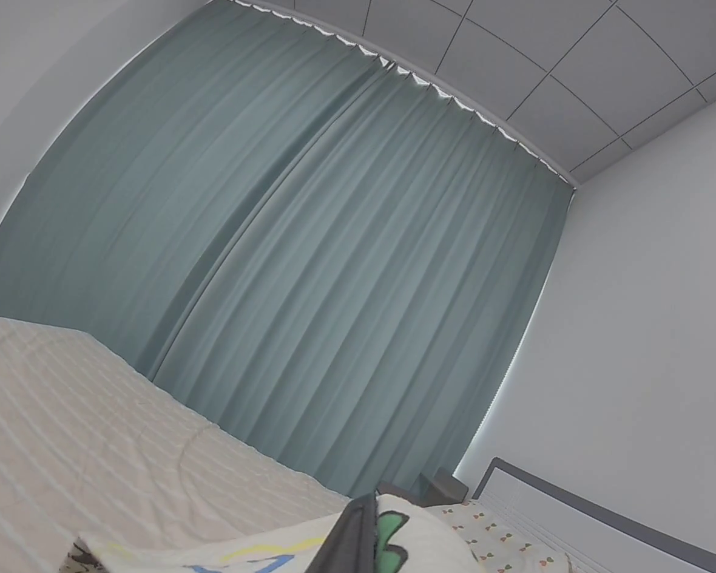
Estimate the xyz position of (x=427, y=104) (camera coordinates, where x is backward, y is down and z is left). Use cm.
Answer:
(-207.0, -130.0, -46.8)

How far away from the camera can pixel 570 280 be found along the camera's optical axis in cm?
159.7

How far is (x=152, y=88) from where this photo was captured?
1.800m

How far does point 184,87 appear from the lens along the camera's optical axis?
1.831 metres

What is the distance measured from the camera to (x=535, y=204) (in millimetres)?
2009

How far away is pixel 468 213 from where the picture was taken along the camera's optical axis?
6.203 feet

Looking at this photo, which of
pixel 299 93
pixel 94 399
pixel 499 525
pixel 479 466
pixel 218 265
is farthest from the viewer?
pixel 299 93

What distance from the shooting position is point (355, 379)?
5.100ft

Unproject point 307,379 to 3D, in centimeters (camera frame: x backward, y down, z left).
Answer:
(-152.4, 45.9, 25.9)

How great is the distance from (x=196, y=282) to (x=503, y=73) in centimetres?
224.2

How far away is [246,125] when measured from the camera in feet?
5.952

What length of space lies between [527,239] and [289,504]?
2.006 meters

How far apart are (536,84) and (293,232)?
5.834 ft

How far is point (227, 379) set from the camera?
146.5cm

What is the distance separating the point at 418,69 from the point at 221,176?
158.1 centimetres

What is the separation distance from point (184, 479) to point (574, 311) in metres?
1.783

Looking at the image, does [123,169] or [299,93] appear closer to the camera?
[123,169]

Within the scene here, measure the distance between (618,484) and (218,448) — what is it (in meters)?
1.335

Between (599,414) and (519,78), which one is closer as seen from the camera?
(599,414)

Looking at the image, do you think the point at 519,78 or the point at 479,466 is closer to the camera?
the point at 479,466

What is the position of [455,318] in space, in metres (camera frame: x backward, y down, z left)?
(-1.725, 0.176, -0.555)

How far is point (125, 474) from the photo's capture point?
0.526 m

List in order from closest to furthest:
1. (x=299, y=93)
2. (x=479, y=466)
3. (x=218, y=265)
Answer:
1. (x=479, y=466)
2. (x=218, y=265)
3. (x=299, y=93)
